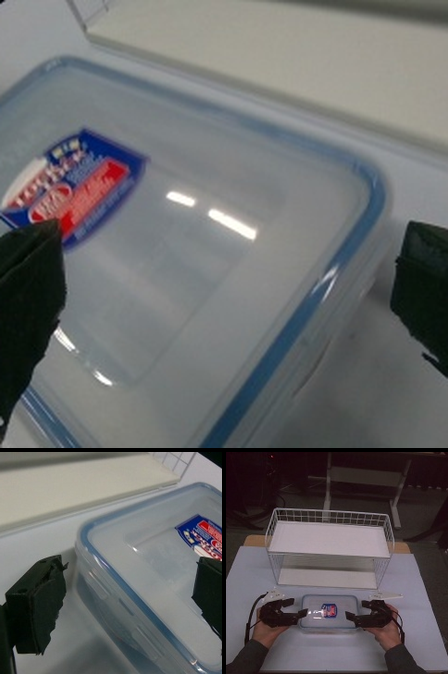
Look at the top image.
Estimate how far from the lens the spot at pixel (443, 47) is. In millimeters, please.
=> Its depth is about 229 millimeters.
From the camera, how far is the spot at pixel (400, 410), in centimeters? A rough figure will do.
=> It's roughly 15 centimeters from the lens.
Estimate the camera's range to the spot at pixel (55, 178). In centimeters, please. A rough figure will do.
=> It's roughly 15 centimeters from the lens.
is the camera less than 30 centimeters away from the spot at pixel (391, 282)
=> Yes.
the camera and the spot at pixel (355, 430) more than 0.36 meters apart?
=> No.
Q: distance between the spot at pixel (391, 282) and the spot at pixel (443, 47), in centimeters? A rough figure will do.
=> My estimate is 14 centimeters.
